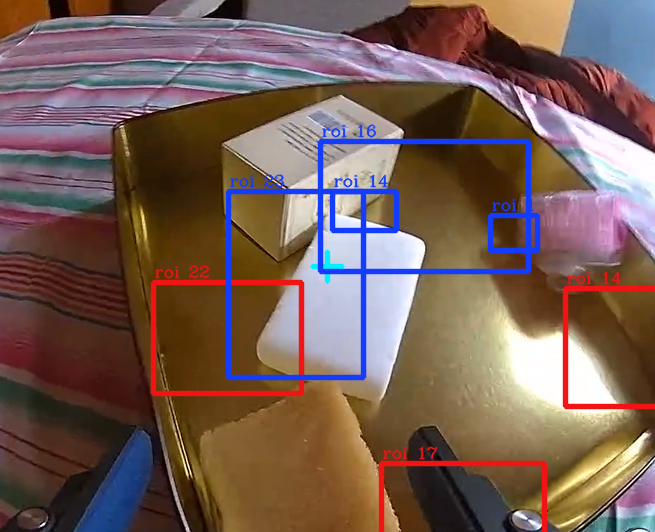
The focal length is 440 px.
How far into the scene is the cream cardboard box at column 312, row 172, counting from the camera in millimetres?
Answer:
About 211 millimeters.
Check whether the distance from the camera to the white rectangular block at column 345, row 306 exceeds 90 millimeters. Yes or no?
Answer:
Yes.
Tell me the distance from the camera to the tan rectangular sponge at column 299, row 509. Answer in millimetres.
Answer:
About 121 millimeters.
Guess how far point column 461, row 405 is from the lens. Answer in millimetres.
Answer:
About 195 millimeters.
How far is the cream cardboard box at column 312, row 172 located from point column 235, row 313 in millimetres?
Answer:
About 80 millimeters.
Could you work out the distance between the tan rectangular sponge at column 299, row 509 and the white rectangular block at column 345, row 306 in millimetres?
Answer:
About 96 millimeters.
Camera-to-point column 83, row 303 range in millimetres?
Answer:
About 203 millimeters.
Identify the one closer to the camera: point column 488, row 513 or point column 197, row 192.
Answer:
Point column 488, row 513.
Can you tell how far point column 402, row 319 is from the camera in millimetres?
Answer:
About 201 millimeters.
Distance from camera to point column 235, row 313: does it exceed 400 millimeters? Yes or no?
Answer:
No.
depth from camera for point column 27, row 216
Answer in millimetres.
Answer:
About 242 millimeters.
